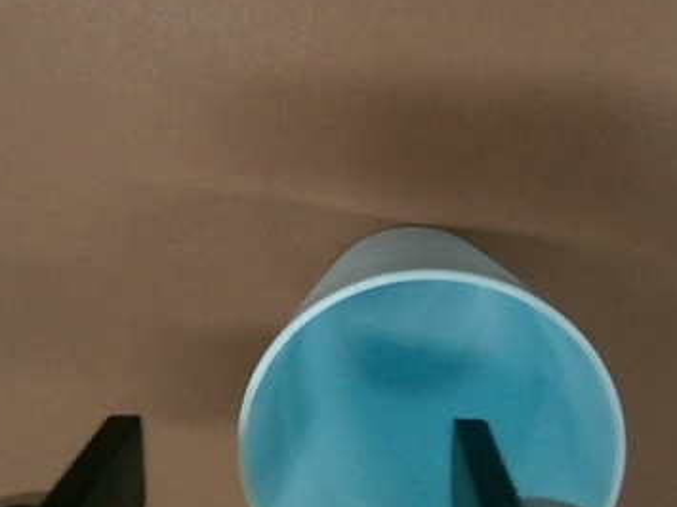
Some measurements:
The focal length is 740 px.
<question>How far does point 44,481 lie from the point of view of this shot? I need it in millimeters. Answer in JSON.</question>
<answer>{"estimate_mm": 246}</answer>
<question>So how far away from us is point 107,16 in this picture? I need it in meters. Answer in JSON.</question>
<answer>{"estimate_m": 0.208}</answer>
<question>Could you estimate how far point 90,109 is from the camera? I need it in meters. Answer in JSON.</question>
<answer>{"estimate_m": 0.214}</answer>
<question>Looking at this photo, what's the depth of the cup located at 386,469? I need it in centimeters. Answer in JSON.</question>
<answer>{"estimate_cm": 20.0}</answer>
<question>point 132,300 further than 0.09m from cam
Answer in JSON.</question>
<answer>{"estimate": true}</answer>
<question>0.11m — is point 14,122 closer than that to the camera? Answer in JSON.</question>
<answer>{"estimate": false}</answer>
